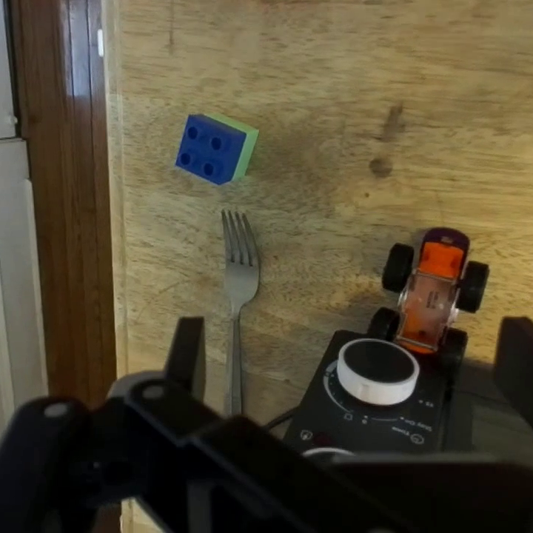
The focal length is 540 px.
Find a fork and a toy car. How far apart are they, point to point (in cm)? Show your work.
Fork: pixel (242, 260), depth ≈ 38.0 cm
Toy car: pixel (440, 286), depth ≈ 30.8 cm
Offset in the image plane ≈ 11.4 cm
Depth offset = 38.0 - 30.8 = 7.2 cm
Straight-line distance = √(offset in the image plane² + depth offset²) = √(11.4² + 7.2²) = 13.5 cm
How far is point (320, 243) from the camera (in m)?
0.357
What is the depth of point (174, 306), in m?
0.420
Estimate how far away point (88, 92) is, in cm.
148.3
